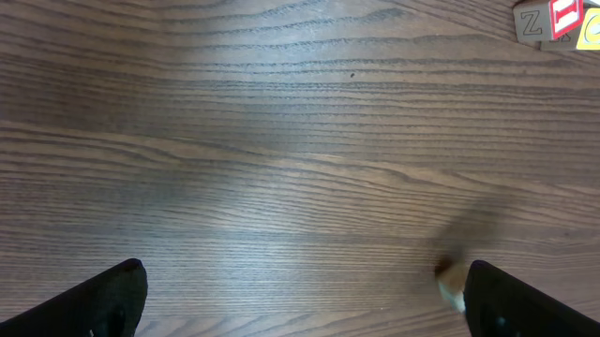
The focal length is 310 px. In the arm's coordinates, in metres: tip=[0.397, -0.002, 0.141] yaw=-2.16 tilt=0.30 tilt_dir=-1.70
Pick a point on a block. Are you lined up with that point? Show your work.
Block: at (547, 18)
Going straight down, the gripper lands at: (248, 152)
Offset right in the image ≈ 0.225 m
Offset up in the image ≈ 0.100 m
Image right, in the arm's axes = (cos(yaw), sin(yaw)) = (cos(-2.16), sin(-2.16)) = (-0.556, -0.831)
Image up, in the arm's axes = (-sin(yaw), cos(yaw)) = (0.831, -0.556)
Move = offset right · image right + offset up · image up = 0.225 · (-0.556, -0.831) + 0.100 · (0.831, -0.556) = (-0.042, -0.243) m
New position = tip + move = (0.397, -0.002) + (-0.042, -0.243) = (0.355, -0.245) m
Length of the move = √((-0.042)² + (-0.243)²) = 0.247 m
Lined up (within 0.02 m)? 0.247 ≥ 0.02, so no
